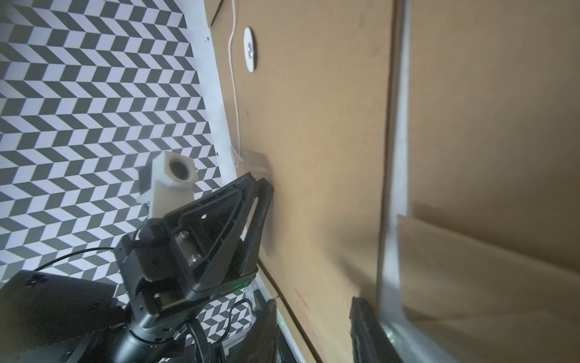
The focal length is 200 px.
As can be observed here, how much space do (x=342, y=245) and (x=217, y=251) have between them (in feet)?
0.32

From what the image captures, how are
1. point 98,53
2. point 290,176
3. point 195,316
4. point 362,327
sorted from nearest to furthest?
point 362,327 < point 290,176 < point 195,316 < point 98,53

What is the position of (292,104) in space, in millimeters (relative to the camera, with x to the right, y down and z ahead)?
(-5, -41, 106)

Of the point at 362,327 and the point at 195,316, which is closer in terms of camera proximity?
the point at 362,327

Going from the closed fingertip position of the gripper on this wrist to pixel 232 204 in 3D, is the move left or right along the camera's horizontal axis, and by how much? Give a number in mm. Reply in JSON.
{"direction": "left", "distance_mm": 62}

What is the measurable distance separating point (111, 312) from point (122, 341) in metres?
0.03

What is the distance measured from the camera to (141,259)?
140 mm

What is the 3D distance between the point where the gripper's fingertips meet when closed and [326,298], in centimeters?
4.6

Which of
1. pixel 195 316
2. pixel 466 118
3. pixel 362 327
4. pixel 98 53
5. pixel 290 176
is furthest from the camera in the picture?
pixel 98 53

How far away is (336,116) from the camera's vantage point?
7.9cm

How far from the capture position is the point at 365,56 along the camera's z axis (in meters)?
0.06

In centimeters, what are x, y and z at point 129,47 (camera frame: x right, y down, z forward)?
(-37.0, -28.2, 43.1)

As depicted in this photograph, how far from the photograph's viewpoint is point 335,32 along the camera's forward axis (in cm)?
7.0

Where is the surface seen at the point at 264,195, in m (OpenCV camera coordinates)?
(-0.031, 0.005, 0.170)

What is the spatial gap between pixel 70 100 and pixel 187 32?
269mm

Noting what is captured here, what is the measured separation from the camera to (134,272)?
0.14 m

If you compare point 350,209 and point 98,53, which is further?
point 98,53

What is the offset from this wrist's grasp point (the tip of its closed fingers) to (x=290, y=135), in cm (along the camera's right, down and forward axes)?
(-1.1, -7.9, 2.1)

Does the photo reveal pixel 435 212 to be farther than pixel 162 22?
No

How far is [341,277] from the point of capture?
11.1cm

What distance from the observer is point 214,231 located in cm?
16.8

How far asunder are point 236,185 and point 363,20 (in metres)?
0.13

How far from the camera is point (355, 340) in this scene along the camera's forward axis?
83 mm

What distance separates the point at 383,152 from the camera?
0.215ft

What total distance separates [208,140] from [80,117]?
0.777ft

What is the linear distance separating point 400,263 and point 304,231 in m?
0.07

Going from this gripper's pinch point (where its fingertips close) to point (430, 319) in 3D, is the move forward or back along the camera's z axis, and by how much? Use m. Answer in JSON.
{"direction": "back", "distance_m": 0.026}
